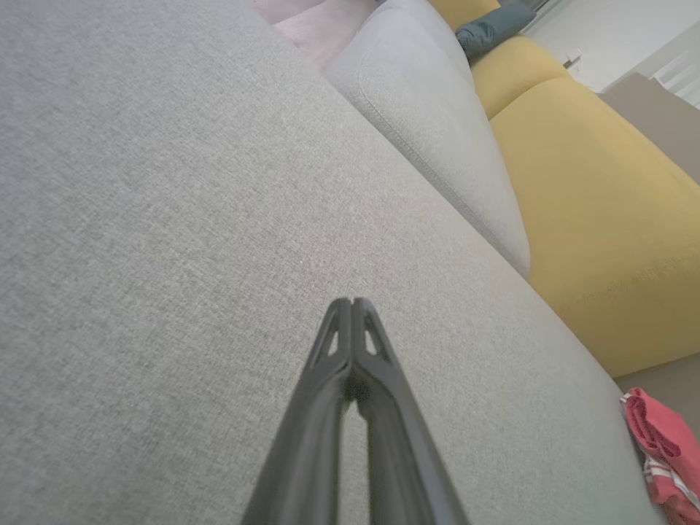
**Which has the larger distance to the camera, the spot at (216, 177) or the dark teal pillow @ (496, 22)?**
the dark teal pillow @ (496, 22)

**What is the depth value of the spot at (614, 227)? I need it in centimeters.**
roughly 73.2 cm

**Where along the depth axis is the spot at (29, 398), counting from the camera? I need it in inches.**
roughly 4.2 in

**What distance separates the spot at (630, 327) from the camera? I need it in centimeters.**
roughly 69.7 cm

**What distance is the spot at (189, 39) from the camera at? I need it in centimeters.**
roughly 25.1 cm

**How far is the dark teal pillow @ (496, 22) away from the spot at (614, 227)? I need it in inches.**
roughly 75.5 in

